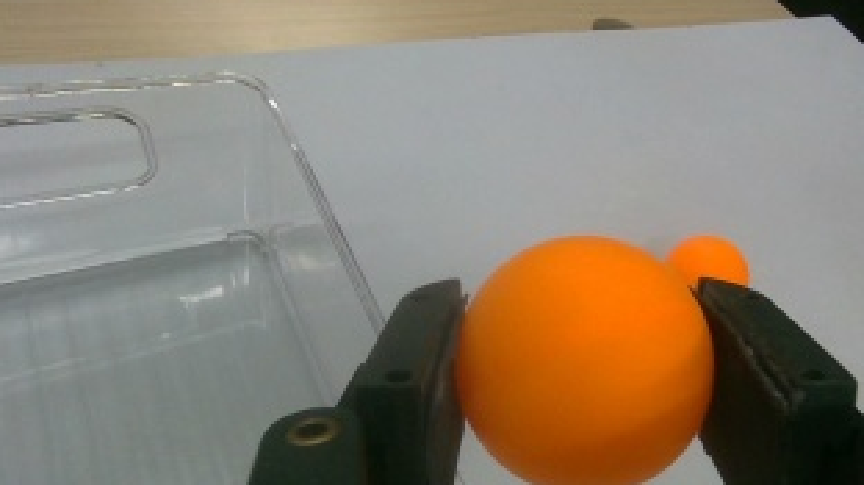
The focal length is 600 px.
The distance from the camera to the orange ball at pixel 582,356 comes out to three inches.
